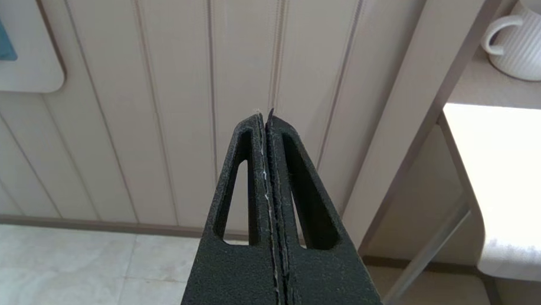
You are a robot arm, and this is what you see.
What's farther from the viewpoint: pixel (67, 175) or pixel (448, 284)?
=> Pixel (448, 284)
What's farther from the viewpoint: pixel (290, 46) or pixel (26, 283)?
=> Pixel (26, 283)
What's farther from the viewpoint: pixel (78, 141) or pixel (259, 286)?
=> Pixel (78, 141)
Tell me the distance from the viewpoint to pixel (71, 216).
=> 101.4 cm
